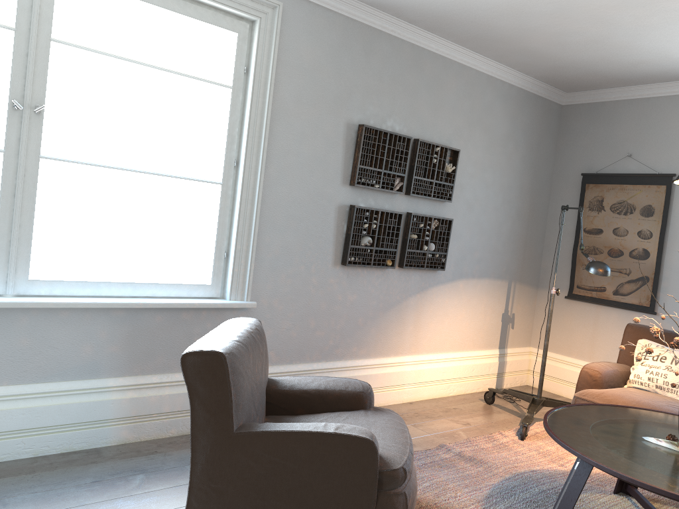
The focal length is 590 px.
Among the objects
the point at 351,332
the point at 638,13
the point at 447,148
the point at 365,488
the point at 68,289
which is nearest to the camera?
the point at 365,488

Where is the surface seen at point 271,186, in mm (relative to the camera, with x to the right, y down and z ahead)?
(-417, -393, 3605)

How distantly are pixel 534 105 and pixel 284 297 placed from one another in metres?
3.01

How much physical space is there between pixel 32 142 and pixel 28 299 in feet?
2.44

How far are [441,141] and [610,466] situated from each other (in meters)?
2.80

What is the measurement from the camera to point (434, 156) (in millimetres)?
4380

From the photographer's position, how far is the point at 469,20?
153 inches

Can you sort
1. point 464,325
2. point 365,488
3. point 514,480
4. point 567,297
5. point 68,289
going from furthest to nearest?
point 567,297 > point 464,325 > point 514,480 > point 68,289 > point 365,488

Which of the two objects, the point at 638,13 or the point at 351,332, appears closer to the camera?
the point at 638,13

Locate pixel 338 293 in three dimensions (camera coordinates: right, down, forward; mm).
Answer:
(-7, 297, 4036)

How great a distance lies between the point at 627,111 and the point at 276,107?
322 cm

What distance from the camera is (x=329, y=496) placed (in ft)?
7.00

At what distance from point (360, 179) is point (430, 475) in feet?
6.26

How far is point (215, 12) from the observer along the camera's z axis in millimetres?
3296

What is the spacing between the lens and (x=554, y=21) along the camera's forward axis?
3.73 metres

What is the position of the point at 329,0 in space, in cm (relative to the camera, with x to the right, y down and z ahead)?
(-6, -157, 369)

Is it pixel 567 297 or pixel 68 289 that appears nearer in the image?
pixel 68 289

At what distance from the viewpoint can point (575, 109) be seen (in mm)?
5397

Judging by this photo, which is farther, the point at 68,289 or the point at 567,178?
the point at 567,178

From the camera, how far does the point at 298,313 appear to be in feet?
12.6

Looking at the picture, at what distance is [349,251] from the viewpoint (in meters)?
3.97

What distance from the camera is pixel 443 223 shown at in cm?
452

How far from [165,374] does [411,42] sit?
110 inches
